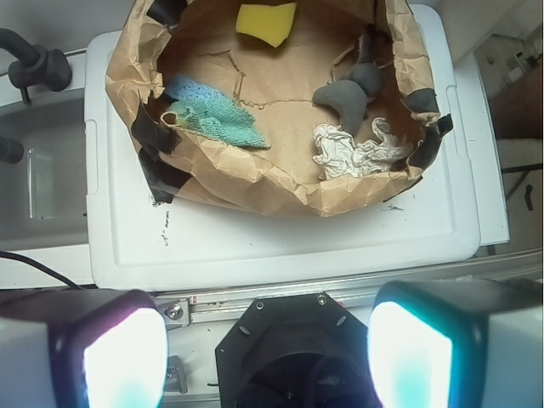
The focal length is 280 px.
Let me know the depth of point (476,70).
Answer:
About 11.3 in.
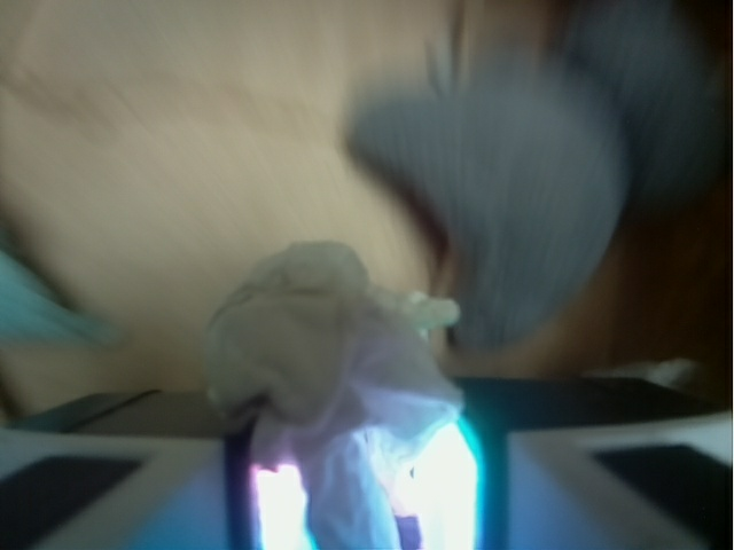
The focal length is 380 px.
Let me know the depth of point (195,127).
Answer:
About 2.9 in.
